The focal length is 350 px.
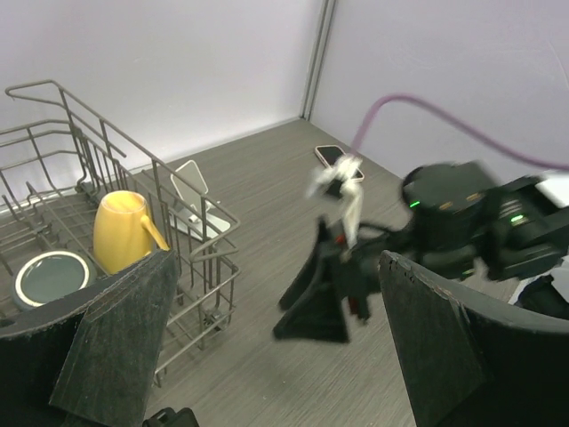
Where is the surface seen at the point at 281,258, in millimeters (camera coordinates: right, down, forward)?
(-7, 78, 636)

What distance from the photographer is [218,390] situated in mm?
452

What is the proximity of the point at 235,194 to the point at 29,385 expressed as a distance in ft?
2.273

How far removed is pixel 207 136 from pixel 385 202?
1.533ft

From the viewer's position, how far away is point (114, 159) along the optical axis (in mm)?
498

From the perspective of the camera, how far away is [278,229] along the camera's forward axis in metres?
0.691

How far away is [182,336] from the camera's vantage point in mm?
498

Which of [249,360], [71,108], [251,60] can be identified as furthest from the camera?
[251,60]

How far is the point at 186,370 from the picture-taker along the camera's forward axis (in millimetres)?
464

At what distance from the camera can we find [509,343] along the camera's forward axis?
2.57 inches

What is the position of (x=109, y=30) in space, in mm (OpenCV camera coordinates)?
(-297, -312, 583)

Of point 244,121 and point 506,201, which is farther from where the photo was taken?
point 244,121

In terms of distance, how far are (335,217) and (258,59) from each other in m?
0.439

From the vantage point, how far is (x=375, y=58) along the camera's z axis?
87.2cm

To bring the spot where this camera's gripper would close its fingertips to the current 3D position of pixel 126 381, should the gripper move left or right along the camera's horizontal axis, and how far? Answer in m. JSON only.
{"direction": "left", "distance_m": 0.043}

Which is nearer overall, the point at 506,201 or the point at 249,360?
the point at 506,201

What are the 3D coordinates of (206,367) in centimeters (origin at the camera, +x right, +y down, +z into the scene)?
(-10.7, 20.6, 47.1)

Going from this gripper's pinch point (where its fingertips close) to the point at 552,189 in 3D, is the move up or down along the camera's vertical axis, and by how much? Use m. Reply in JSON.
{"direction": "up", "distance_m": 0.041}

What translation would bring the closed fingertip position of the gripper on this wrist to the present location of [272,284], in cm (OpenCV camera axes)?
(-1.8, 9.8, 44.2)

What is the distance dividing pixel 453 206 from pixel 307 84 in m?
0.871

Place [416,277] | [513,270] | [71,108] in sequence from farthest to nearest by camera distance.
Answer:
1. [71,108]
2. [513,270]
3. [416,277]

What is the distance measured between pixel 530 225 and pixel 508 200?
0.105 ft

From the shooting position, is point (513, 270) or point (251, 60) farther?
point (251, 60)

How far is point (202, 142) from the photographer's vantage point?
2.896 feet

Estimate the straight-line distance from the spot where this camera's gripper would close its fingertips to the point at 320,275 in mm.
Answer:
172

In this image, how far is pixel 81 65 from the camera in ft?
1.913

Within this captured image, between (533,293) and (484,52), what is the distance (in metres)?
0.484
